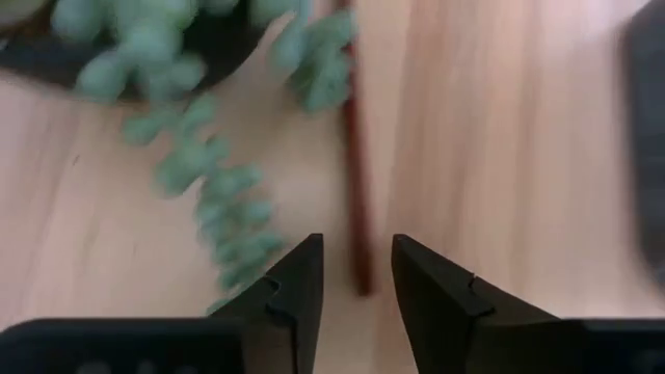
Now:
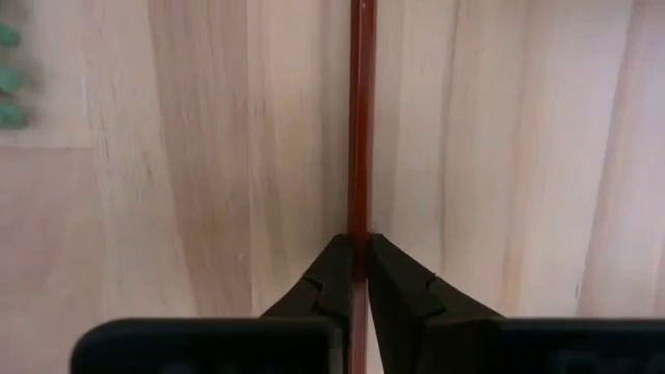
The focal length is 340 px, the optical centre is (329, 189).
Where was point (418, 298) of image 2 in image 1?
on the gripper
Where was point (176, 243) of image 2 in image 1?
out of view
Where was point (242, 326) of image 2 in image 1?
on the gripper
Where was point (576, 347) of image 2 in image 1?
on the gripper
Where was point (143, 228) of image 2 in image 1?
out of view
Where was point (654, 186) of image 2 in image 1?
out of view
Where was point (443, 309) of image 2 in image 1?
on the gripper
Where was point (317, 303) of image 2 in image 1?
on the gripper
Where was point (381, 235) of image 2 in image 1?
on the gripper
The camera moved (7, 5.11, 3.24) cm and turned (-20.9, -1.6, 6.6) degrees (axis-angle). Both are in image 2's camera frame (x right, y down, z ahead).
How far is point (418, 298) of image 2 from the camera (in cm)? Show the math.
Match in image 1: it moves with the camera, so can't triangulate
Estimated depth: about 6.6 cm
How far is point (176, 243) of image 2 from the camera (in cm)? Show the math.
Match in image 1: out of view, so can't triangulate
Estimated depth: about 10.3 cm
